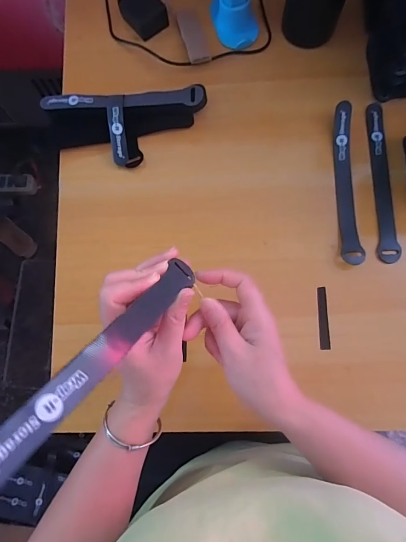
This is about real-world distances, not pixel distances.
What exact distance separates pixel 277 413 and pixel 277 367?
3.6 centimetres

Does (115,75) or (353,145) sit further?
(115,75)

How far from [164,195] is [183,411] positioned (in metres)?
0.268

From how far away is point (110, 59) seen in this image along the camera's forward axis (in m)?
0.490

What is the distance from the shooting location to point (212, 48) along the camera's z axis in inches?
18.70

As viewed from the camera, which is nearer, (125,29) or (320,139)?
(320,139)

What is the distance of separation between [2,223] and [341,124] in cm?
87.1

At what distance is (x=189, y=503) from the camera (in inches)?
8.60

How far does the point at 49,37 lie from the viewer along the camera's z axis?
0.616 meters

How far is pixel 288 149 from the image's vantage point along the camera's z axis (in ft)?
1.452

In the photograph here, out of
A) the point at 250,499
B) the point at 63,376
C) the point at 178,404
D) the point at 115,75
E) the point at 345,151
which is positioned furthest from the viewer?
the point at 115,75

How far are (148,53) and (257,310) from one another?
416 millimetres

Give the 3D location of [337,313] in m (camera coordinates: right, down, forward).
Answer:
(0.154, 0.050, 0.384)

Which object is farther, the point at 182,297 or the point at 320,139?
the point at 320,139

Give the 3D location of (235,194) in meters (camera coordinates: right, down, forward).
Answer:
(0.040, -0.095, 0.429)

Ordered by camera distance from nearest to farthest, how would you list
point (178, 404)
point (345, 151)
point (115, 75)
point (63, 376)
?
point (63, 376), point (178, 404), point (345, 151), point (115, 75)

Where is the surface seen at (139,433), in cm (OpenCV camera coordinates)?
(-5.4, 14.0, 27.6)

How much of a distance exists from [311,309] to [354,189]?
0.529 ft

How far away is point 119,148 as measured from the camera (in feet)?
1.411

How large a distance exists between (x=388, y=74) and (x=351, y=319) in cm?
30.5

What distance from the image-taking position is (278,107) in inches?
18.08

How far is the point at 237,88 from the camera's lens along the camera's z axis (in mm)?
467

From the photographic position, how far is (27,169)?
38.13 inches
